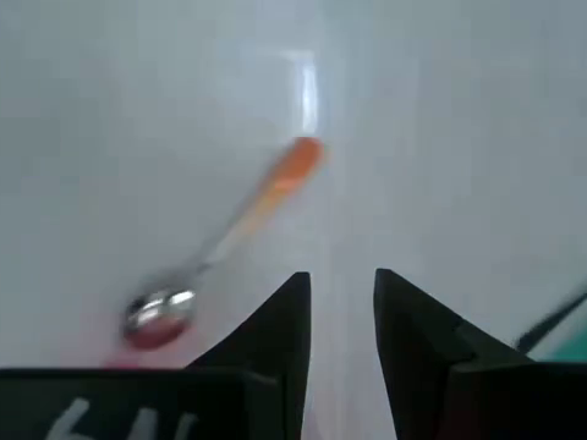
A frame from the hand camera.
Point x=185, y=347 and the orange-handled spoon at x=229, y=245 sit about 2.8 inches from each other.
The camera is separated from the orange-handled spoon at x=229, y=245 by 9.3 inches.
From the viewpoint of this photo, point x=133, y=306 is 9.1 inches away.
